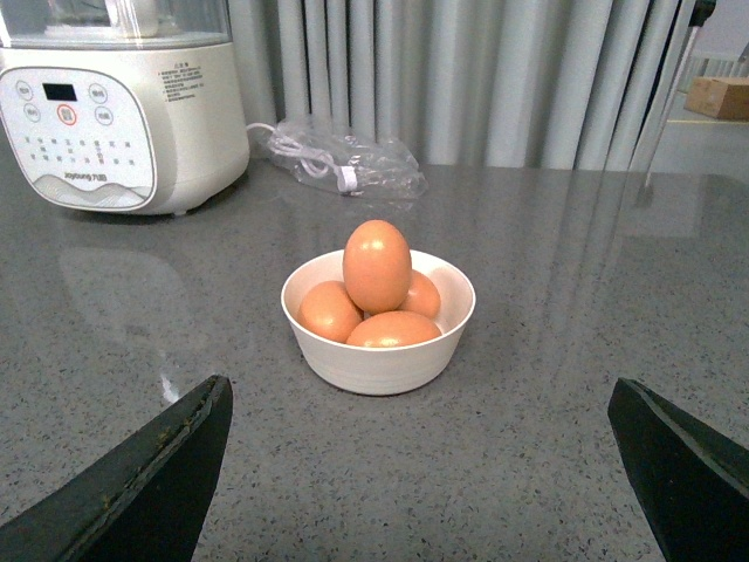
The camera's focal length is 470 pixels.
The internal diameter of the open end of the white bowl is 4.4 inches.
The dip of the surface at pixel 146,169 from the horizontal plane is 88 deg.
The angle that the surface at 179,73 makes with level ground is 86 deg.
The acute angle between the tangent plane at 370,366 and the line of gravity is 16 deg.
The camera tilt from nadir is 60 deg.
